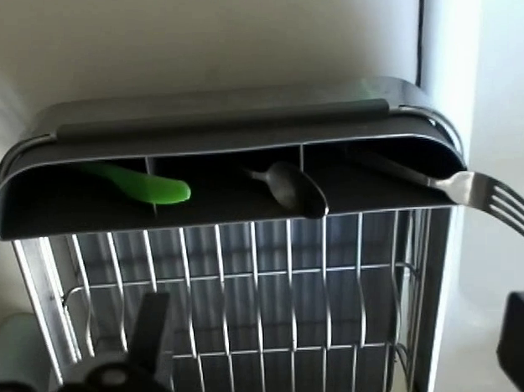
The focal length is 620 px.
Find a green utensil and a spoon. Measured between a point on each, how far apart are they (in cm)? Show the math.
Green utensil: at (153, 190), depth: about 38.4 cm
Spoon: at (295, 190), depth: about 39.3 cm
Offset across the image: about 8.9 cm
Depth offset = 39.3 - 38.4 = 0.9 cm
Total distance = sqrt(offset across the image^2 + depth offset^2) = sqrt(8.9^2 + 0.9^2) = 8.9 cm
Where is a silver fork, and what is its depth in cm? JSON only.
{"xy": [470, 188], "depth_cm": 38.2}
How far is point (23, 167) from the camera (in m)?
0.37
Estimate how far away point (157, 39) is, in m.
0.48
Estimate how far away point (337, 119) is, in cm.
38.6
